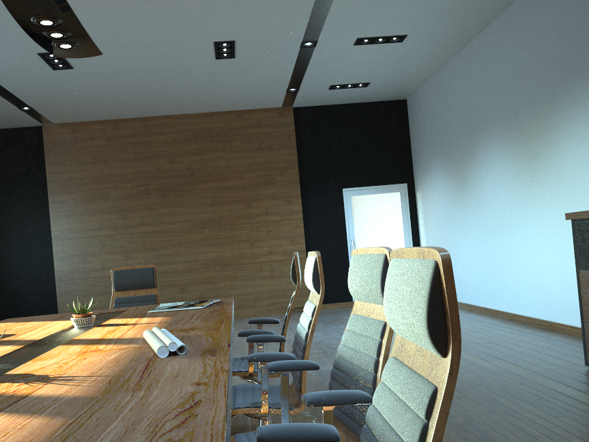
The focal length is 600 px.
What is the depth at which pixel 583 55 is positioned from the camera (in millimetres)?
5780

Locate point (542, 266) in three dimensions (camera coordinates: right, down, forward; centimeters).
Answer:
(277, 51, 680)

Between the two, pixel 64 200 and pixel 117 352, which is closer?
pixel 117 352

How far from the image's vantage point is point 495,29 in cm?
755

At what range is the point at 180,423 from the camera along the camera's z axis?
1257 millimetres

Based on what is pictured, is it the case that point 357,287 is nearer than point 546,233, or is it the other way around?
point 357,287

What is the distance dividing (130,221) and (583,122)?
7.43 m

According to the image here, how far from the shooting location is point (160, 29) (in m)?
6.79

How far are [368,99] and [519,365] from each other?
6.88 m

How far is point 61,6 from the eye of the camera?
326 centimetres

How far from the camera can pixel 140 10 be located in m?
6.24

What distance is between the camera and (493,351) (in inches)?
228

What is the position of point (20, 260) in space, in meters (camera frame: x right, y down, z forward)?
(-4.80, 0.69, 10.48)

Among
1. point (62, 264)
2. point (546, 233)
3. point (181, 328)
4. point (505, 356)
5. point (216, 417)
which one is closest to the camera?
point (216, 417)

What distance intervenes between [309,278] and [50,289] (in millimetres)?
8729

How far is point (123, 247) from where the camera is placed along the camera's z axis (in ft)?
34.7

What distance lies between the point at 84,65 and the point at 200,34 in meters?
1.72

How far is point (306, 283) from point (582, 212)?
260cm

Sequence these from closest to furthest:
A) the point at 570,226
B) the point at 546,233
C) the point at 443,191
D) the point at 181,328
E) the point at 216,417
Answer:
the point at 216,417 < the point at 181,328 < the point at 570,226 < the point at 546,233 < the point at 443,191

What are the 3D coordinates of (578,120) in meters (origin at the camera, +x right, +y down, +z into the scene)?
(2.73, -0.96, 5.94)

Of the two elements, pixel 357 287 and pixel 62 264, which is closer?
pixel 357 287

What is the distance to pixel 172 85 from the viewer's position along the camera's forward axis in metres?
9.00

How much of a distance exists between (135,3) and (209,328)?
4.32 meters
